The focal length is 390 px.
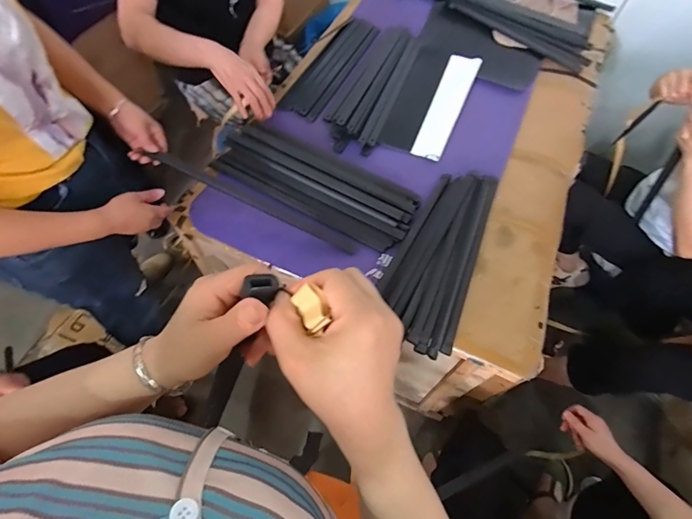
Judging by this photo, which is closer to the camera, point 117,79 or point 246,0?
point 246,0

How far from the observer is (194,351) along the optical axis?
0.263 metres

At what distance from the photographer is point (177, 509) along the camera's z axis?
0.216 metres

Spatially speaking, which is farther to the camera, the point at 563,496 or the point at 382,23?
the point at 382,23

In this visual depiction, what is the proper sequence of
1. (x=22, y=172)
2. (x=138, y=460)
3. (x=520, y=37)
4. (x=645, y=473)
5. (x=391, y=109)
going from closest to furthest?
(x=138, y=460)
(x=22, y=172)
(x=645, y=473)
(x=391, y=109)
(x=520, y=37)

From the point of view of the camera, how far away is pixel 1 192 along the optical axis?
568mm

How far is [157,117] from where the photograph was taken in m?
1.826

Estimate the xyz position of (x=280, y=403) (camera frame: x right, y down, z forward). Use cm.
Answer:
(-20.6, 45.5, 123.4)

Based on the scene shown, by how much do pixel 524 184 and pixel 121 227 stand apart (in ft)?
2.822

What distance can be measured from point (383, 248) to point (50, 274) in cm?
60.6

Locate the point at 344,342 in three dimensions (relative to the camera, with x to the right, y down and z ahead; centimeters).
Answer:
(-0.1, 4.9, 23.3)

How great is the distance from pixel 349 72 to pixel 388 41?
186mm

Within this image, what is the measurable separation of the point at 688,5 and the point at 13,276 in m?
1.853

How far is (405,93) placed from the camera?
105.3cm

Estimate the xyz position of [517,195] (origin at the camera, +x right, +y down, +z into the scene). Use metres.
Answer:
(0.404, -0.150, 0.922)

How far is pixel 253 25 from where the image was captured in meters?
1.025

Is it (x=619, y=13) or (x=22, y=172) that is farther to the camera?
(x=619, y=13)

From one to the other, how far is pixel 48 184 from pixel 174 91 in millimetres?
1368

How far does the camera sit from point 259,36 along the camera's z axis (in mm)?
1019

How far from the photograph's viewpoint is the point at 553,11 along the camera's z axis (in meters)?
1.225

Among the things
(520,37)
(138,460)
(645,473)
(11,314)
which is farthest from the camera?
(11,314)

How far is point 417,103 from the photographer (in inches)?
41.06

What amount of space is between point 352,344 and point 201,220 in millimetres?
701
